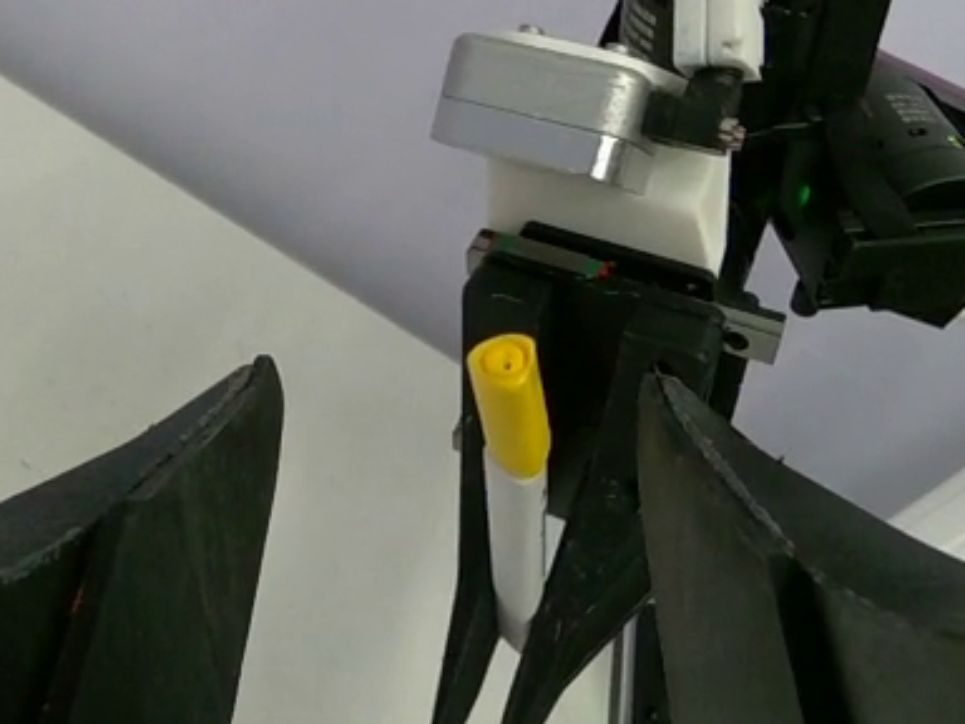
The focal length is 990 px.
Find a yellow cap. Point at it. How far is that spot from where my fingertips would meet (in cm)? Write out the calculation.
Where the fingertips would meet: pixel (459, 392), depth: about 14.9 cm
Yellow cap: pixel (506, 375), depth: about 18.3 cm
Forward = object depth - fingertip depth = 18.3 - 14.9 = 3.4 cm
Right of the fingertips: about 0.7 cm
Down from the fingertips: about 0.1 cm
Distance = sqrt(forward^2 + right^2 + down^2) = sqrt(3.4^2 + 0.7^2 + 0.1^2) = 3.5 cm
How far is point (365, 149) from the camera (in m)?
0.797
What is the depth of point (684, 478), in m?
0.116
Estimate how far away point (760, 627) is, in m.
0.082
